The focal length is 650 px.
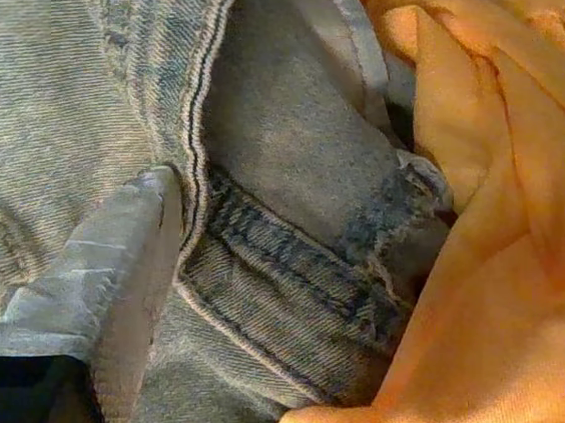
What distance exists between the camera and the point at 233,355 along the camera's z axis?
0.135 metres

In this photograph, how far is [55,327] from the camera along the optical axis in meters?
0.086

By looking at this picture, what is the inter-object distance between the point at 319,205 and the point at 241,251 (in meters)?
0.019

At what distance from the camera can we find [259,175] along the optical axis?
138 mm

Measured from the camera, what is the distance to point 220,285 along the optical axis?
134 millimetres

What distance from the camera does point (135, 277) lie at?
0.098 m

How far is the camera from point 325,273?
0.442 ft

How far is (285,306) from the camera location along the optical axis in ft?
0.439

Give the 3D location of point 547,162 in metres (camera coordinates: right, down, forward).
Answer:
(0.055, -0.010, 0.127)

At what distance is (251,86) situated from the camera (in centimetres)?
13.8

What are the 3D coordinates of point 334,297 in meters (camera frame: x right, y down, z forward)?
(0.011, 0.018, 0.133)

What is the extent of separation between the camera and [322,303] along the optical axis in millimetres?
133

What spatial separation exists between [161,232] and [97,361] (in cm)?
2.8

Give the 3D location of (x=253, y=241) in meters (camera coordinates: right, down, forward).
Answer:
(-0.005, 0.006, 0.136)
